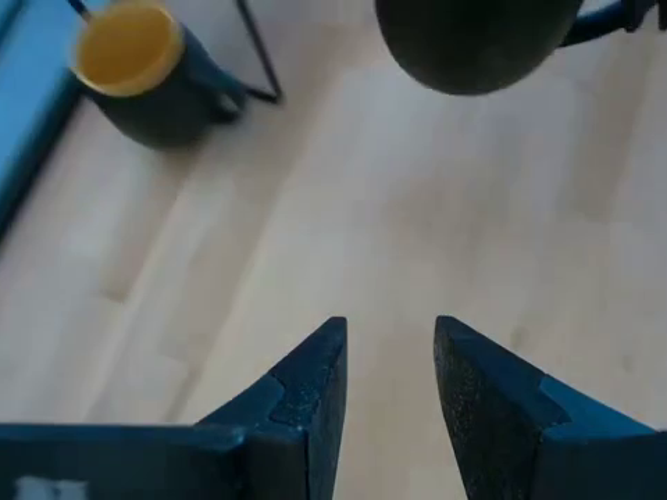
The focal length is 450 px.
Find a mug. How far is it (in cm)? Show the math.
Position in the image: (163, 90)
Opposite edges: (103, 112), (186, 29)
Apparent span = √((186 − 103)² + (112 − 29)²) = 117 px
True span ≈ 9.4 cm
Depth = focal length × true span / apparent span = 450 × 9.4 / 117 = 36.2 cm
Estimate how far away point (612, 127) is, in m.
0.41
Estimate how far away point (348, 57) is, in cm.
45.0
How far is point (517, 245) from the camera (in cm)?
38.9
